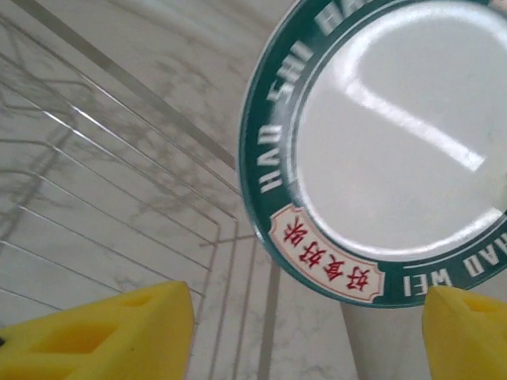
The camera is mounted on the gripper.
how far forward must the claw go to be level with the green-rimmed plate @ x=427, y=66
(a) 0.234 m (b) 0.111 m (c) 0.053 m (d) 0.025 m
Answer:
b
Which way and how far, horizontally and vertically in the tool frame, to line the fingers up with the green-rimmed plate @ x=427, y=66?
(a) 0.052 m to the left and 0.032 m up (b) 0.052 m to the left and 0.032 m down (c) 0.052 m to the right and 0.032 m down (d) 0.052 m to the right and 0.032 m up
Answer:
d
